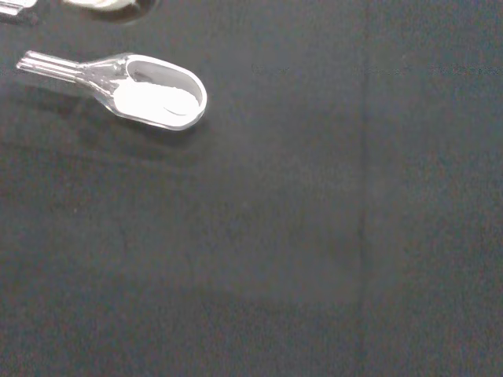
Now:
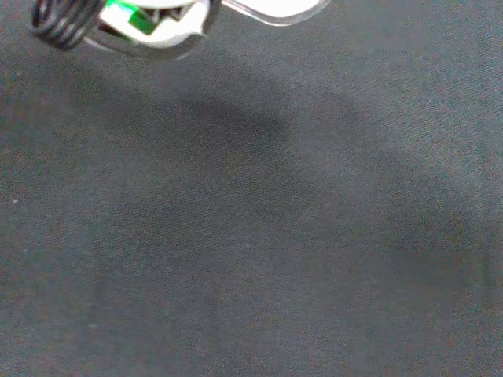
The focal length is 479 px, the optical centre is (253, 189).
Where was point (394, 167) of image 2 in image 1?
[303, 166]
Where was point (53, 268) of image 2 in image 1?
[99, 241]
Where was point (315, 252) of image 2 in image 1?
[251, 222]
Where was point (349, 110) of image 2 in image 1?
[273, 132]
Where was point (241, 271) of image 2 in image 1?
[205, 236]
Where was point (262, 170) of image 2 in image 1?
[216, 176]
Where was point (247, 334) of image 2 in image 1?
[210, 269]
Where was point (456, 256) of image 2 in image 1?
[344, 216]
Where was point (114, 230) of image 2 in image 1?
[130, 219]
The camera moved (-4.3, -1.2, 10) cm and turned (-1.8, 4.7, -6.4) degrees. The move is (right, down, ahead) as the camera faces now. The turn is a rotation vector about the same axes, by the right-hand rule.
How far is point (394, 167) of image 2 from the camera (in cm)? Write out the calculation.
In image 1: (303, 166)
Lens distortion: small
Corrected for the turn = (303, 166) rotated by (1.8, -4.7, 6.4) degrees = (267, 155)
Parallax in x = 267 - 394 = -127 px
Pixels from centre = 267 - 253 = 14 px
Depth = (focal length * move right - pixels from centre * move ahead) / parallax = (479 * (-4.3) - 14 * 10) / (-127) = (-2059.7 - 140) / (-127) = -2199.7 / (-127) = 17.3 cm
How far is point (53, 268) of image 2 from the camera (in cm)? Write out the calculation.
In image 1: (99, 241)
Lens distortion: small
Corrected for the turn = (99, 241) rotated by (1.8, -4.7, 6.4) degrees = (51, 207)
Parallax in y = 207 - 268 = -61 px
Pixels from centre = 207 - 189 = 18 px
Depth = (focal length * move down - pixels from centre * move ahead) / parallax = (479 * (-1.2) - 18 * 10) / (-61) = (-574.8 - 180) / (-61) = -754.8 / (-61) = 12.4 cm
